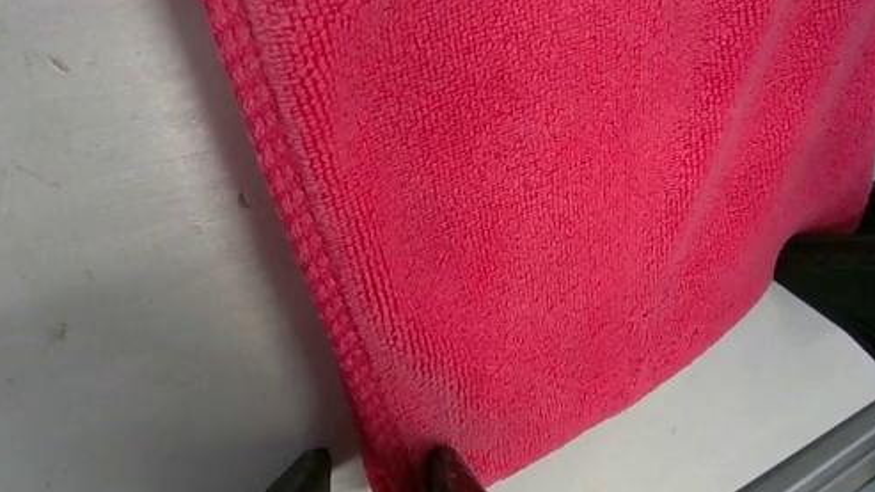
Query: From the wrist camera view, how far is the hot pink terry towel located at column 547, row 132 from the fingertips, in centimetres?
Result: ~7.4cm
